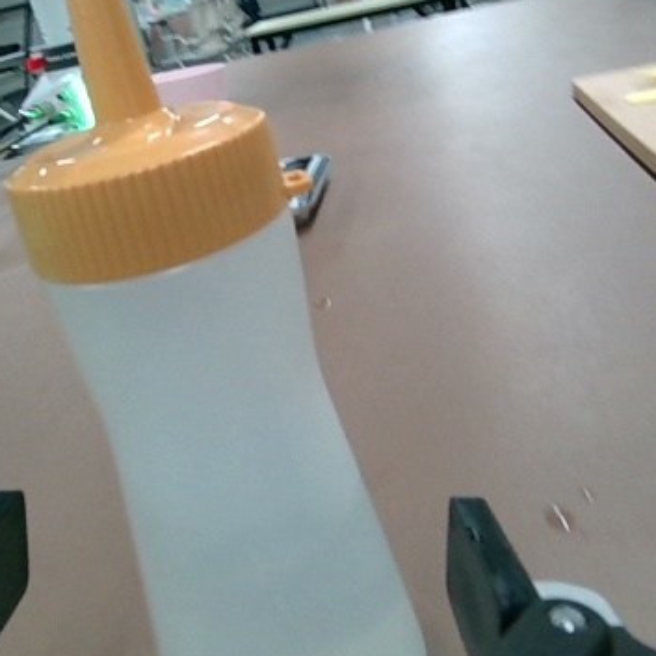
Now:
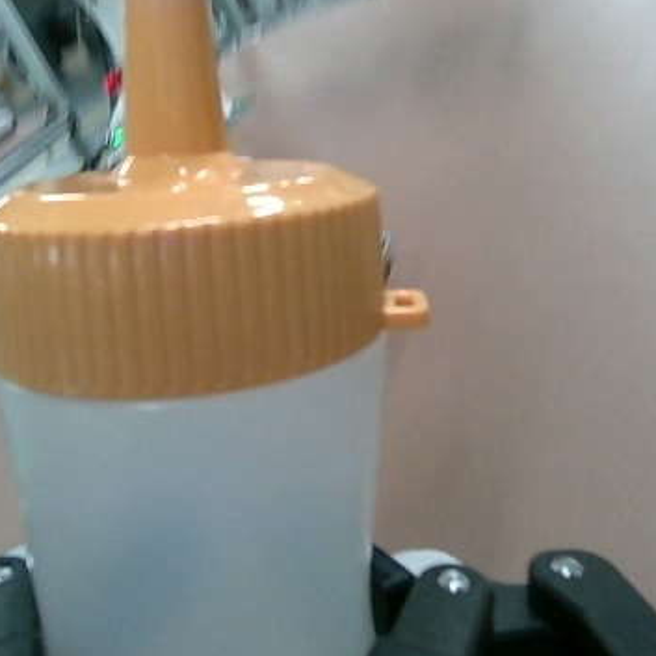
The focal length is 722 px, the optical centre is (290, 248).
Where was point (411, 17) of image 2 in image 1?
[313, 62]
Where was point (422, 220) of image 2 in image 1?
[352, 155]
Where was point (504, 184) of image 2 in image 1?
[422, 136]
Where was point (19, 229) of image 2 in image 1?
moved
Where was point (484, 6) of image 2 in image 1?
[381, 55]
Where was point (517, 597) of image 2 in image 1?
on the gripper
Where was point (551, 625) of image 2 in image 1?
on the gripper
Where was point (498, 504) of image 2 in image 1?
[457, 276]
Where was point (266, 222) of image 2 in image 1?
moved
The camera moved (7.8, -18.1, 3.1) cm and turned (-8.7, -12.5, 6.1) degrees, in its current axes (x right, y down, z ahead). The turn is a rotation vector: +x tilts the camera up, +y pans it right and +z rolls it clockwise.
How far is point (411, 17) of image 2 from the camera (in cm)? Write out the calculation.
Match in image 1: (313, 62)
Lens distortion: small
With the camera's turn undone = (313, 62) rotated by (8.7, 12.5, -6.1) degrees = (452, -79)
Disparity in y = -79 - 17 = -96 px
Pixels from centre = -79 - 248 = -327 px
Depth = (focal length * move down - pixels from centre * move ahead) / disparity = (722 * (-18.1) - (-327) * 3.1) / (-96) = (-13068.2 - (-1013.7)) / (-96) = -12054.5 / (-96) = 125.6 cm
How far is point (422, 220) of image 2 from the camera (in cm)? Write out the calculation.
Match in image 1: (352, 155)
Lens distortion: small
With the camera's turn undone = (352, 155) rotated by (8.7, 12.5, -6.1) degrees = (504, 18)
Disparity in y = 18 - 220 = -202 px
Pixels from centre = 18 - 248 = -230 px
Depth = (focal length * move down - pixels from centre * move ahead) / disparity = (722 * (-18.1) - (-230) * 3.1) / (-202) = (-13068.2 - (-713)) / (-202) = -12355.2 / (-202) = 61.2 cm
